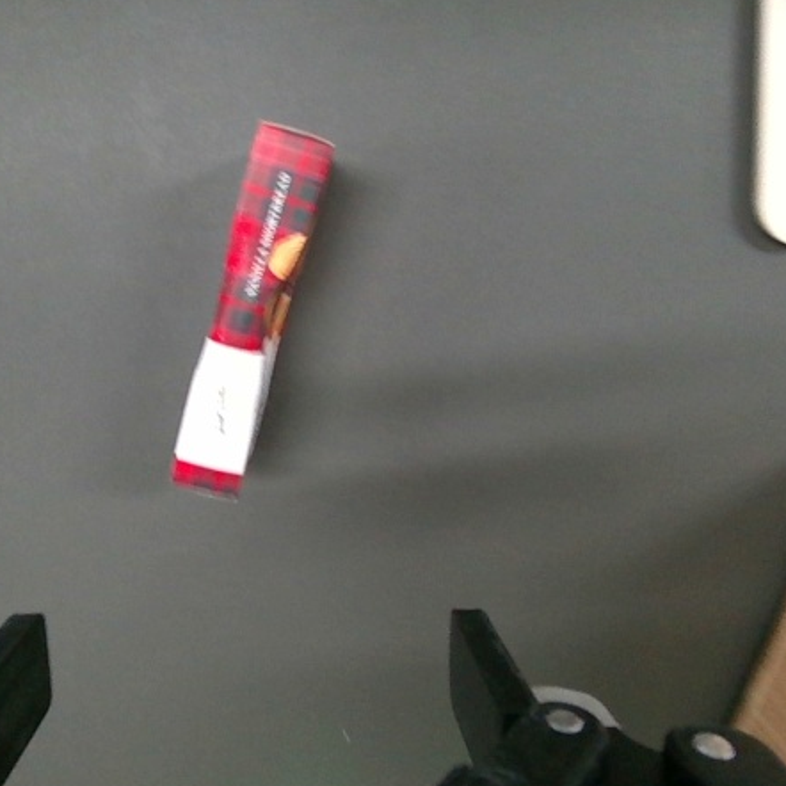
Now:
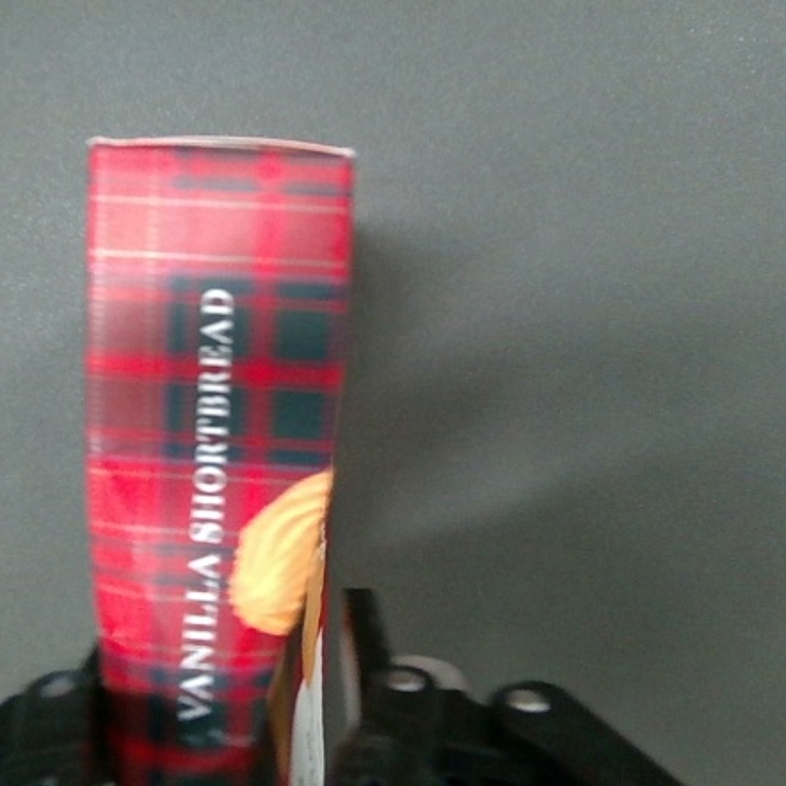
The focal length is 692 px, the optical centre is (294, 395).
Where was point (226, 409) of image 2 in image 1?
[280, 210]
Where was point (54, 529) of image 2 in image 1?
[170, 262]
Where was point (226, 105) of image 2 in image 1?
[289, 95]
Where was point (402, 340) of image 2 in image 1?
[339, 214]
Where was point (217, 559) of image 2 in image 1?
[267, 252]
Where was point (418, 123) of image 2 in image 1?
[366, 123]
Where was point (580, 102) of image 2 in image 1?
[434, 131]
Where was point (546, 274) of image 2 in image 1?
[404, 201]
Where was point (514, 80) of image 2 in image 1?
[410, 115]
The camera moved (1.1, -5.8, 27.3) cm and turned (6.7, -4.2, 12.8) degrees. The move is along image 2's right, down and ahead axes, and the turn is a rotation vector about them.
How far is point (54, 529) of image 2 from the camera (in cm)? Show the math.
Match in image 1: (170, 262)
Lens distortion: small
With the camera's turn undone = (170, 262) rotated by (-6.7, 4.2, -12.8) degrees = (206, 369)
Shift in y = 369 - 529 = -160 px
Pixels from centre = 369 - 395 = -26 px
Depth = (focal length × move down - pixels from centre × move ahead) / shift = (692 × (-5.8) - (-26) × 27.3) / (-160) = (-4013.6 - (-709.8)) / (-160) = -3303.8 / (-160) = 20.6 cm
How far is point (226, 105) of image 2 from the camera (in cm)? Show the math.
Match in image 1: (289, 95)
Lens distortion: small
With the camera's turn undone = (289, 95) rotated by (-6.7, 4.2, -12.8) degrees = (284, 189)
Shift in y = 189 - 105 = 84 px
Pixels from centre = 189 - 395 = -206 px
Depth = (focal length × move down - pixels from centre × move ahead) / shift = (692 × (-5.8) - (-206) × 27.3) / 84 = (-4013.6 - (-5623.8)) / 84 = 1610.2 / 84 = 19.2 cm
